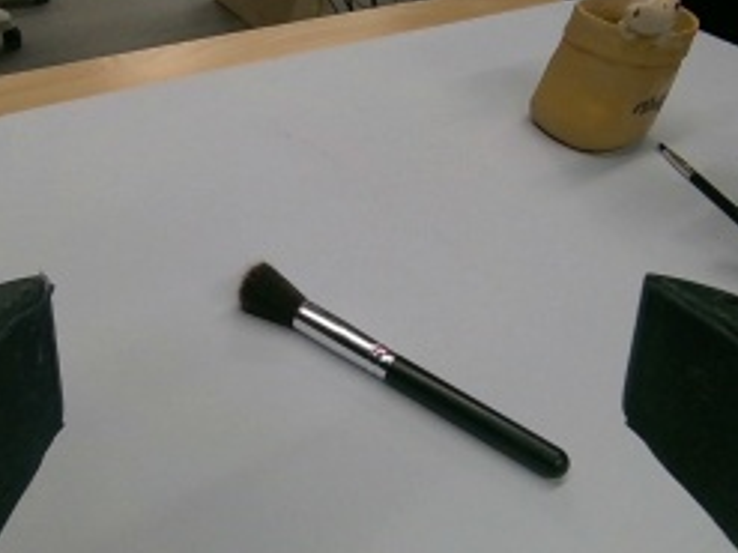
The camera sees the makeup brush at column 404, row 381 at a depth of 264 millimetres.
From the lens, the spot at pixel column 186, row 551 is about 206 millimetres away.
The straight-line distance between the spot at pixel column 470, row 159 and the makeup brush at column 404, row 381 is 192 millimetres.
